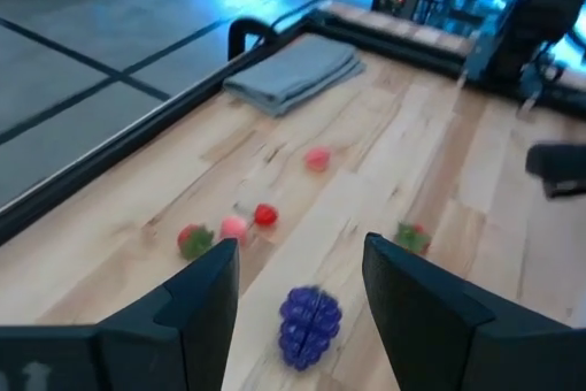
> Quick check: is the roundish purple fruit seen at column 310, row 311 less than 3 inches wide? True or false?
true
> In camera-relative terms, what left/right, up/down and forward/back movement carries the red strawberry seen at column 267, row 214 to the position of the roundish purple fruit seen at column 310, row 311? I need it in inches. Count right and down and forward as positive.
1.3, 2.7, -4.0
